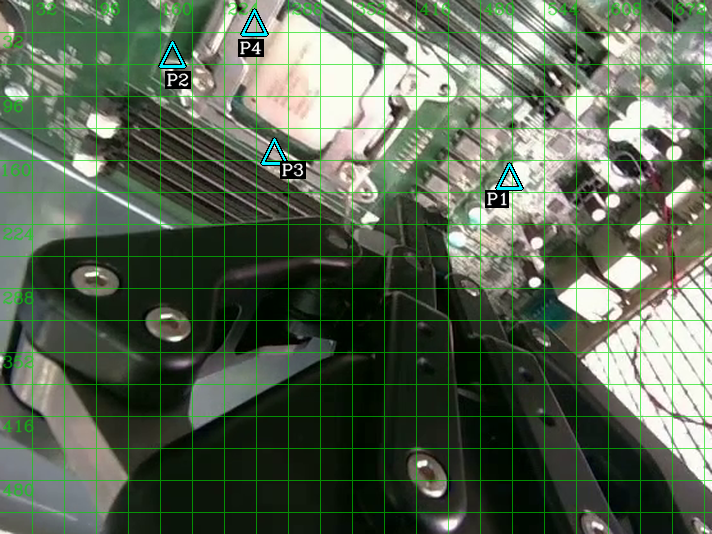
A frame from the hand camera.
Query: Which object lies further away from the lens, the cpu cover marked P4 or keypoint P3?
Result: keypoint P3
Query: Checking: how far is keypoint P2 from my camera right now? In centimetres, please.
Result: 20.1
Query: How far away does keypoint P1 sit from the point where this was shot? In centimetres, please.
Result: 21.1
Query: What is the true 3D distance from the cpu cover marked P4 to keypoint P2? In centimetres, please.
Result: 3.9
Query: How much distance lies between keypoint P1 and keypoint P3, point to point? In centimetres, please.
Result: 10.0
